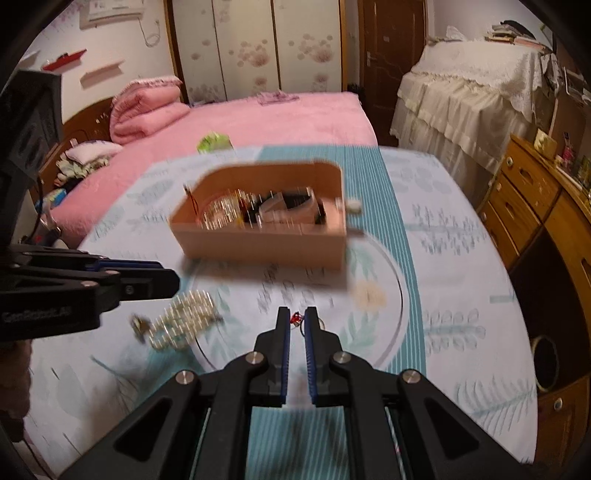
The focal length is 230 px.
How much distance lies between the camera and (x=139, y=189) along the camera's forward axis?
14.56 inches

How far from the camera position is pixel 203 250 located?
0.709ft

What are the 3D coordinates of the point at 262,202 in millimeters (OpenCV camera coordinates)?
(-39, -60, 255)

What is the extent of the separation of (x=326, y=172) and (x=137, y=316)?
0.262 m

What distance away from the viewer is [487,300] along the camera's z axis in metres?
0.165

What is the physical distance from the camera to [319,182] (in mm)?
276

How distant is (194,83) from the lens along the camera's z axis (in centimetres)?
207.1

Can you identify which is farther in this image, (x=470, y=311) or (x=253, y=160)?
(x=253, y=160)

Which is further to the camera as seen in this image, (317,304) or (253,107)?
(253,107)

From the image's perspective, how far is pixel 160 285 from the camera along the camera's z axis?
11.9 cm

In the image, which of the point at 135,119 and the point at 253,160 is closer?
the point at 253,160

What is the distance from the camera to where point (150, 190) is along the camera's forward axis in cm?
35.9

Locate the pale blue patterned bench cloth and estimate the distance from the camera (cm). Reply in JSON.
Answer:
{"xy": [443, 266], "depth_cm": 19.9}

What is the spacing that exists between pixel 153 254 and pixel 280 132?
2.561 ft

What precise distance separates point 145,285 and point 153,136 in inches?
67.78

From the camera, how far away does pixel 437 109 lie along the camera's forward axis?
0.896m

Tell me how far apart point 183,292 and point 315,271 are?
12.9 cm

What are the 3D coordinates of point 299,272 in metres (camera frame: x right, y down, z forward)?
(0.003, 0.016, 0.209)
